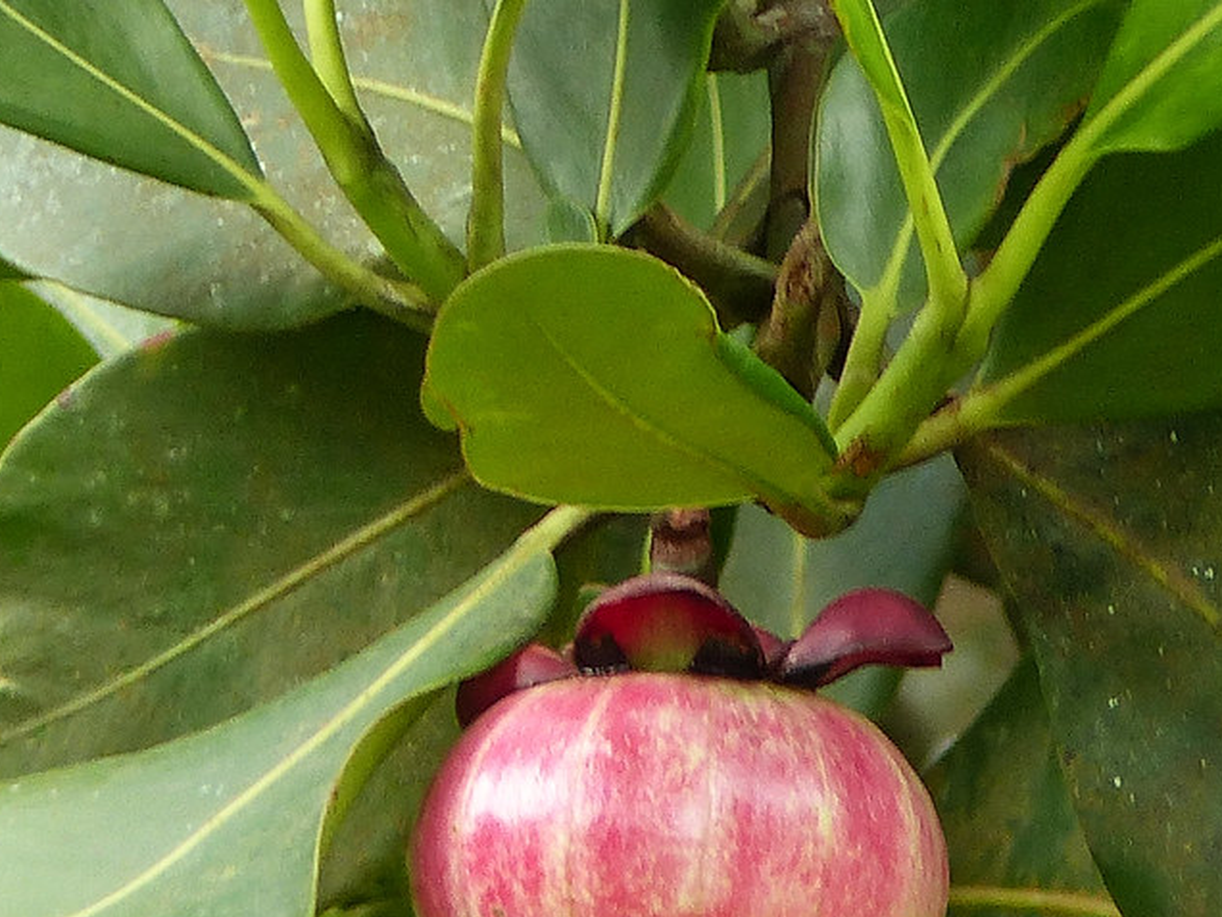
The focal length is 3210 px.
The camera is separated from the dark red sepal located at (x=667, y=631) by 359 mm.
